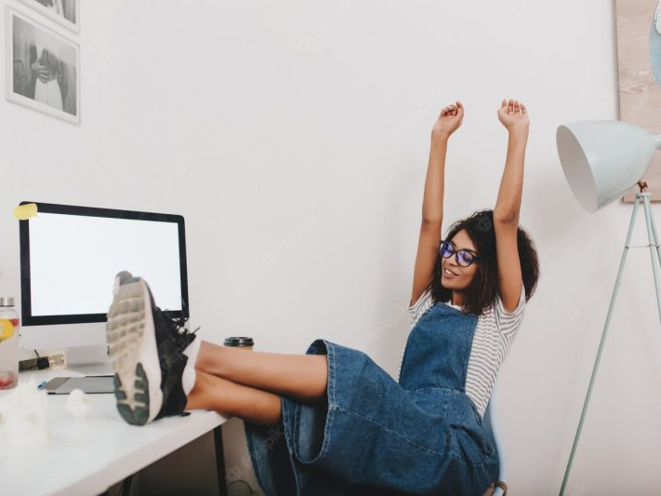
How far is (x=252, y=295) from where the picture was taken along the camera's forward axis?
6.70ft

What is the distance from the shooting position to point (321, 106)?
203 cm

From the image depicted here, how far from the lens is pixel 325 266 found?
1.99 meters

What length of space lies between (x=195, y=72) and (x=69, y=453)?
68.0 inches

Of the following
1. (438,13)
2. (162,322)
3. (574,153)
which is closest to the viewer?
(162,322)

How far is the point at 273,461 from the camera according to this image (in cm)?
116

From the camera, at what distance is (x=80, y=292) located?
148 centimetres

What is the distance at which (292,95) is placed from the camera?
2061 millimetres

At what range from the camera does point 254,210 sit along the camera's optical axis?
81.4 inches

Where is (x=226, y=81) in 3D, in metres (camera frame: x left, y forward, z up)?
(0.40, 2.13, 0.64)

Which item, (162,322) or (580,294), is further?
(580,294)

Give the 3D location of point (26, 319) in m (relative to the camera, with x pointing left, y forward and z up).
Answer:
(0.75, 1.37, -0.18)

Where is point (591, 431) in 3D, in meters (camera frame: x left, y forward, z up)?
(-0.83, 1.75, -0.58)

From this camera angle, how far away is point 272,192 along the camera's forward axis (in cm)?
205

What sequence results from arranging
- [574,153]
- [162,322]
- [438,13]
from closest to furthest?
[162,322]
[574,153]
[438,13]

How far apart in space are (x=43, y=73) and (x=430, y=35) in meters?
1.33

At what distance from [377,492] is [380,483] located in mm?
65

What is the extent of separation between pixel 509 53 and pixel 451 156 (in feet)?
1.30

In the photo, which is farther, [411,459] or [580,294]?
[580,294]

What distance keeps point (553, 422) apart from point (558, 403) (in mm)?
65

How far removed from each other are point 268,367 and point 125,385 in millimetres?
310

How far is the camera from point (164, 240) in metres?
1.67

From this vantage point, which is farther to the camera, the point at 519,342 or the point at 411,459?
the point at 519,342
